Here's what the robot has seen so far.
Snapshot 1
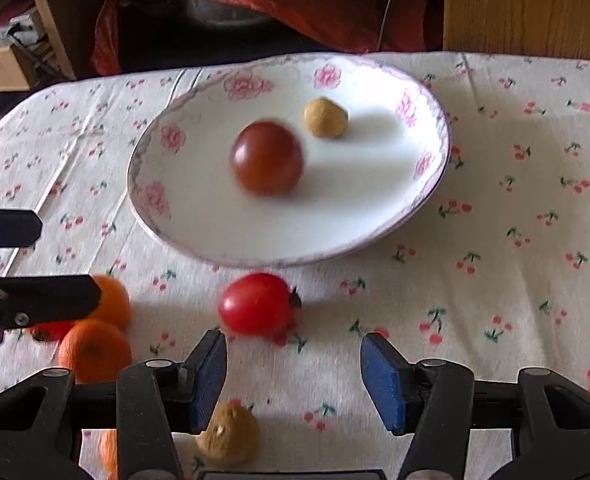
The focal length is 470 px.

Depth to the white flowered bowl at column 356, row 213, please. About 23.8 cm
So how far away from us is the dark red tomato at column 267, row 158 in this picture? About 23.4 cm
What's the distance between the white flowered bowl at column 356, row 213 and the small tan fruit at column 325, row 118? About 6.9 cm
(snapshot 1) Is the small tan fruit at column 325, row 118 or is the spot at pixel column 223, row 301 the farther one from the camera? The small tan fruit at column 325, row 118
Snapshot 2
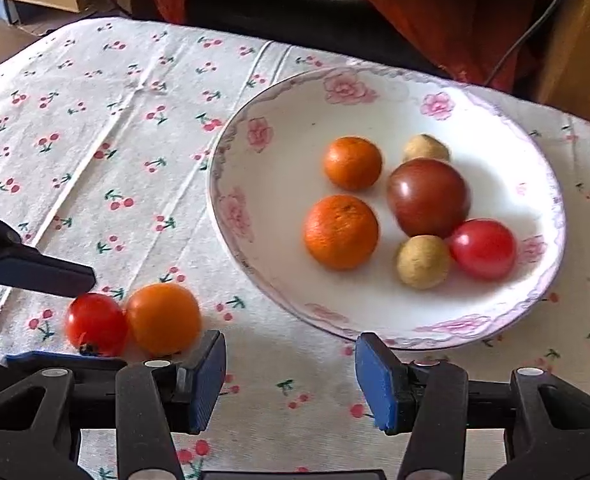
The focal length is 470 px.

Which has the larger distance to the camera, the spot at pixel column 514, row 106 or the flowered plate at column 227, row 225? The spot at pixel column 514, row 106
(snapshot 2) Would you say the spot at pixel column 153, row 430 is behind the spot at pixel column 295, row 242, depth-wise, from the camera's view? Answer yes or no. No
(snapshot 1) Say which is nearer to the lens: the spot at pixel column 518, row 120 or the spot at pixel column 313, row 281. The spot at pixel column 313, row 281
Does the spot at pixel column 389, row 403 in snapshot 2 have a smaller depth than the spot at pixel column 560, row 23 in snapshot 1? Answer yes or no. Yes
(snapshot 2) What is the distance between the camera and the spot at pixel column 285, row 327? About 21.0 cm
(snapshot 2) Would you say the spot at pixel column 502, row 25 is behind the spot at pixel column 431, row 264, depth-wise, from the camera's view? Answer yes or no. Yes
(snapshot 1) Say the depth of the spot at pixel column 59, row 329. About 20.9 cm
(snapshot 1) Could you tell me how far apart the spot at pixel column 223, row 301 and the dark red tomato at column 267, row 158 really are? About 7.5 cm
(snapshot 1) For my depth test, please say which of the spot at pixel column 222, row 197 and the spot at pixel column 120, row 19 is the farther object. The spot at pixel column 120, row 19
